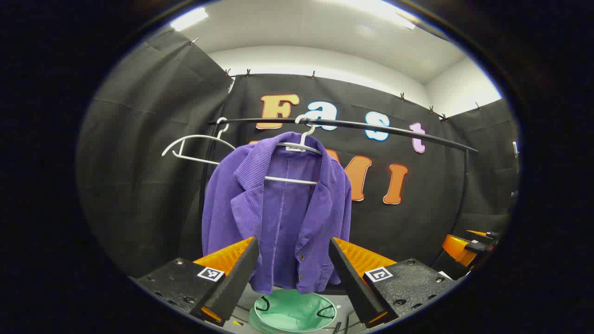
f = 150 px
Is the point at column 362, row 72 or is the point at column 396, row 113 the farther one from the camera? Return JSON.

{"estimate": "point at column 362, row 72"}

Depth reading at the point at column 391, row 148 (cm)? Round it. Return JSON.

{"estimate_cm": 81}

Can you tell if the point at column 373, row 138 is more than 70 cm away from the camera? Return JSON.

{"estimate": true}

